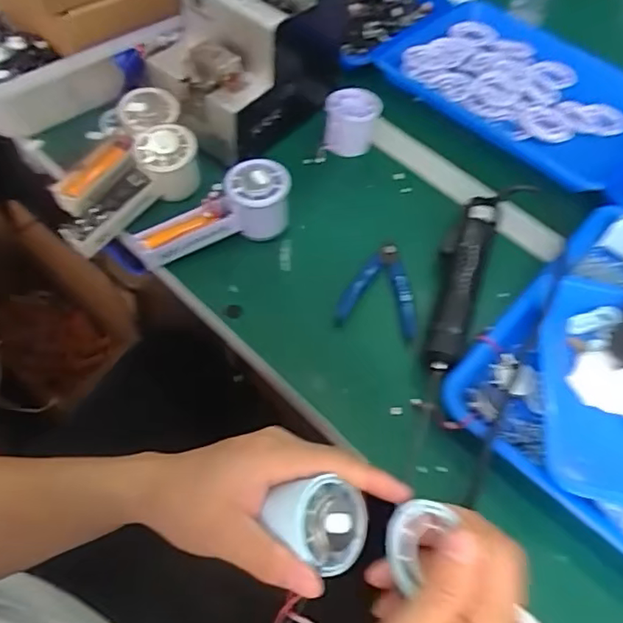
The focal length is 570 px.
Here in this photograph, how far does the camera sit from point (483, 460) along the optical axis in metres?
0.457

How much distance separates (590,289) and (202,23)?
0.469 meters

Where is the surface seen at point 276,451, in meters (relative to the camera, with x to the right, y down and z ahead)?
(-0.021, 0.084, 0.345)

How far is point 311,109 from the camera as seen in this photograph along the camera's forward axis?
2.312 ft

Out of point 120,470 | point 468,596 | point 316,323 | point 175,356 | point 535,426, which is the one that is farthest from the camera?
point 175,356

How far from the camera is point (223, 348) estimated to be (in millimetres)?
736

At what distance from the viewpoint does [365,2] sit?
807mm

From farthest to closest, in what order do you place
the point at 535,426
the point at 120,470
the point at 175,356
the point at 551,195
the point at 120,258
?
1. the point at 120,258
2. the point at 175,356
3. the point at 551,195
4. the point at 535,426
5. the point at 120,470

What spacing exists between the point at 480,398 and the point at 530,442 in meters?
0.054

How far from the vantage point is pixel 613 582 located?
16.64 inches

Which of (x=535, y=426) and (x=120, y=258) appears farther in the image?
(x=120, y=258)

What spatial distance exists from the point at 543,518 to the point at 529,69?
61.4 centimetres

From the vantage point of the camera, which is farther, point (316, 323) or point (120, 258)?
point (120, 258)

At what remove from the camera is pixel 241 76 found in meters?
0.578

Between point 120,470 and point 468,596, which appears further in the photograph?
point 120,470

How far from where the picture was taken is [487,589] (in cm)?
28.6

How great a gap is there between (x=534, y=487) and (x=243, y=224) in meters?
0.345

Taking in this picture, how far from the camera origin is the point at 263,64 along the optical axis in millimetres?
585

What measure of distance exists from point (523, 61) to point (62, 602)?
33.14 inches

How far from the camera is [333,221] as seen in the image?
60.9 centimetres

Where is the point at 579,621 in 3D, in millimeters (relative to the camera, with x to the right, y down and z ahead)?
(193, 224, 414)

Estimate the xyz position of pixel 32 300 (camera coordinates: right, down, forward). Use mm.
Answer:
(-645, -26, 1328)

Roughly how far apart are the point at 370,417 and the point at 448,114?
43.2 centimetres
